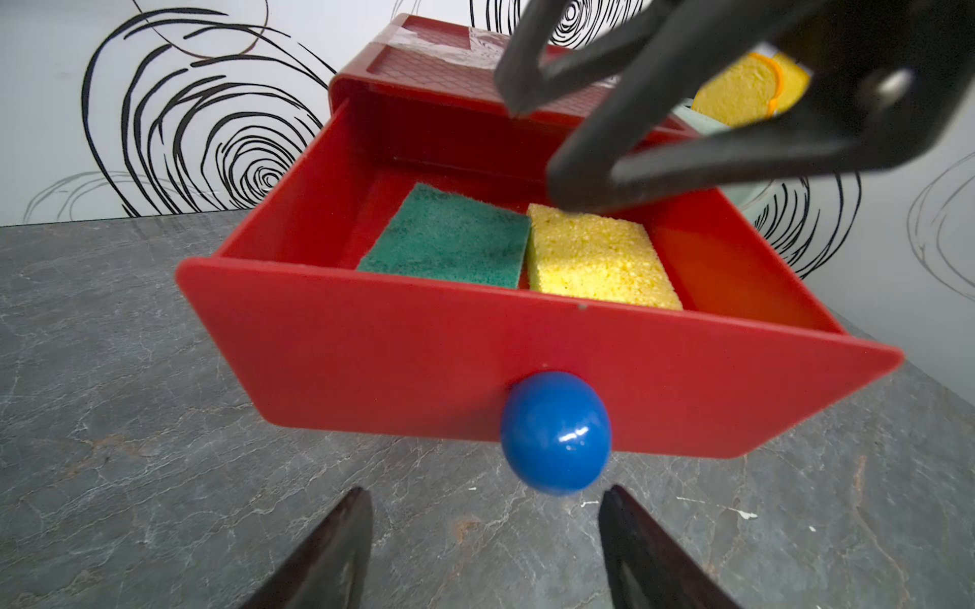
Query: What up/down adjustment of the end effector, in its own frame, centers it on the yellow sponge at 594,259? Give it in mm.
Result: Up by 30 mm.
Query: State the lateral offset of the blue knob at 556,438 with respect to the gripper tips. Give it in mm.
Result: Right by 18 mm.
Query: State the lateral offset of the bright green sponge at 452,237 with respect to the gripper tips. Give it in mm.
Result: Left by 16 mm.
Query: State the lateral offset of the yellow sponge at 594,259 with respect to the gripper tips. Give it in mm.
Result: Right by 55 mm.
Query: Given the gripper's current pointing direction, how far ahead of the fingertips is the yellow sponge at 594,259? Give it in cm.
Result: Approx. 10.1 cm.
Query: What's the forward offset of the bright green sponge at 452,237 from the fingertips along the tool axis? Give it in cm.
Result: Approx. 10.4 cm.
